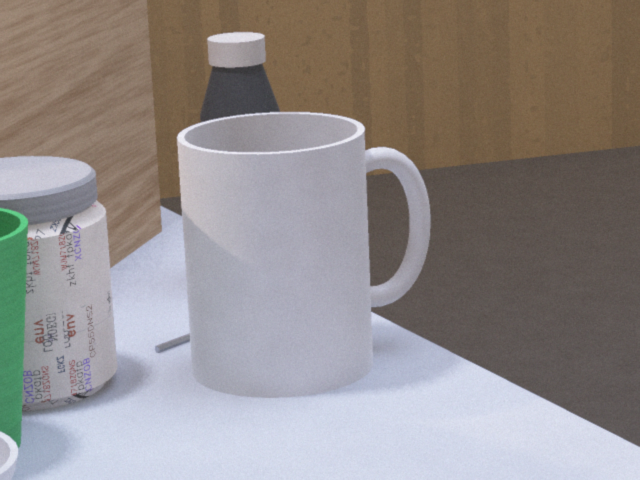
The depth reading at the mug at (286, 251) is 892 mm.
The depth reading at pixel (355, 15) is 4788 mm.
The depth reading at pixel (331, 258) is 901 mm.
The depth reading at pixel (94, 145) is 1095 mm.
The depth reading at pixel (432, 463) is 828 mm.
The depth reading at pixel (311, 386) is 912 mm.
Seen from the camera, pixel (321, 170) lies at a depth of 889 mm.
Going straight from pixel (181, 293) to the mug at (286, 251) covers 190 mm.
